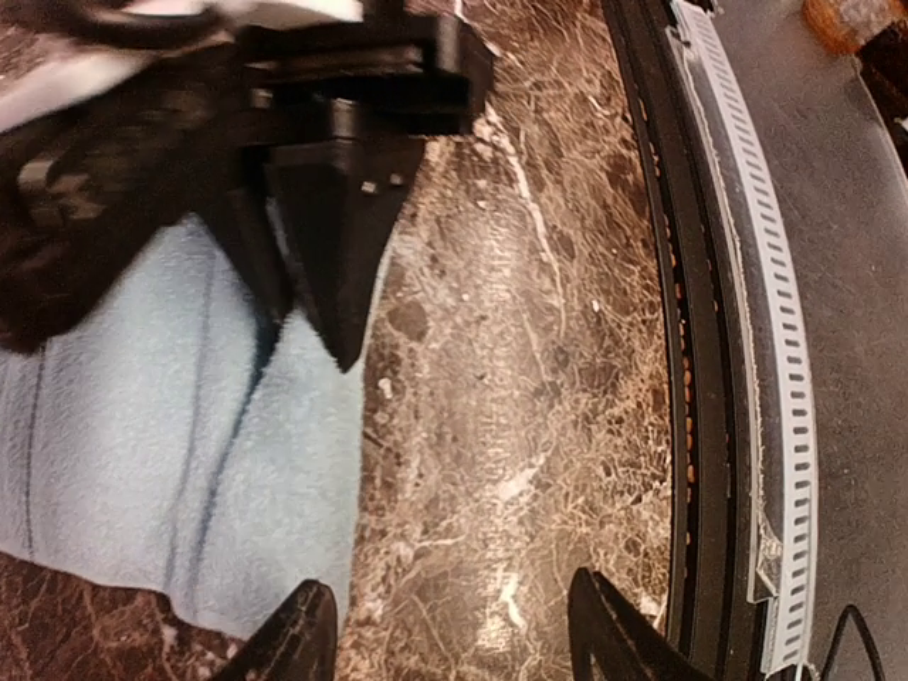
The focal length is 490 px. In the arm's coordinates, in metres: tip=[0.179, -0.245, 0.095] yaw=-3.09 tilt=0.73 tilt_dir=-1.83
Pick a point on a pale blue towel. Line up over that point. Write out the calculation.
Pale blue towel: at (180, 447)
Where the gripper would land: (394, 544)
Offset right in the picture ≈ -0.079 m
Offset up in the picture ≈ 0.034 m
Picture right, in the arm's axes = (cos(yaw), sin(yaw)) = (cos(-3.09), sin(-3.09)) = (-0.999, -0.052)
Picture up, in the arm's axes = (-sin(yaw), cos(yaw)) = (0.052, -0.999)
Move = offset right * picture right + offset up * picture up = -0.079 * (-0.999, -0.052) + 0.034 * (0.052, -0.999) = (0.081, -0.030) m
New position = tip + move = (0.179, -0.245) + (0.081, -0.030) = (0.260, -0.275) m
Length of the move = sqrt(0.081^2 + (-0.030)^2) = 0.086 m
Lined up before moving (within 0.02 m)? 0.086 >= 0.02, so no
